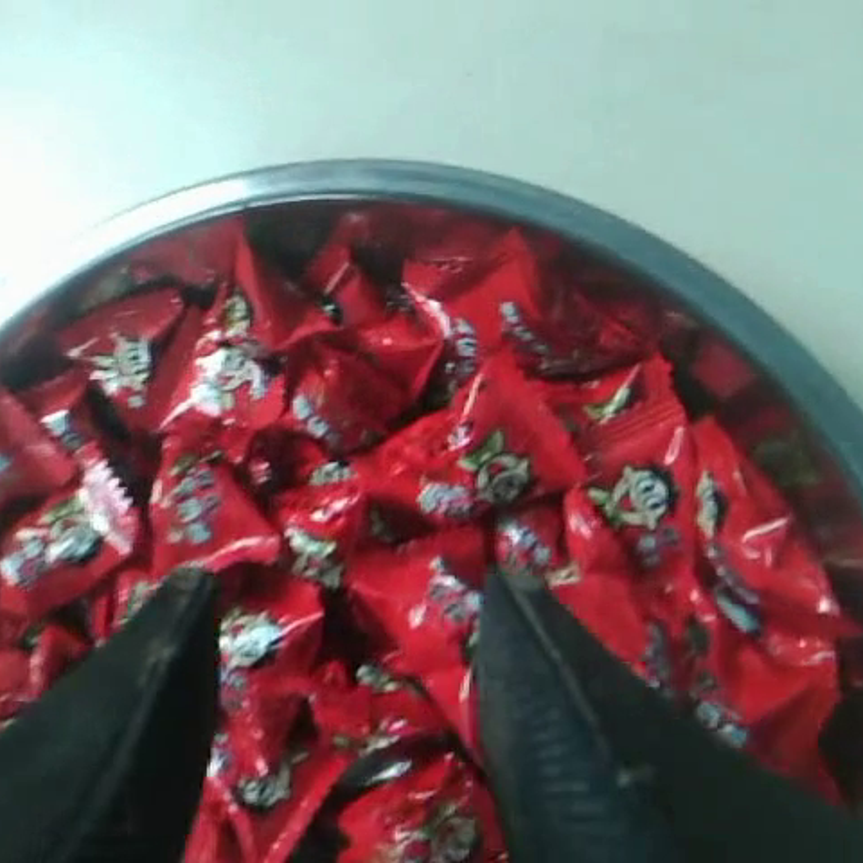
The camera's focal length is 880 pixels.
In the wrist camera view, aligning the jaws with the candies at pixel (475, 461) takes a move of 24 millimetres right and 1 millimetre up.
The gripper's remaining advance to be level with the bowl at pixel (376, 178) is 78 millimetres.
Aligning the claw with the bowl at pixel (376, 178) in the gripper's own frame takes 6 millimetres right and 51 millimetres up.
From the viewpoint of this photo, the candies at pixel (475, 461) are 169 millimetres away.
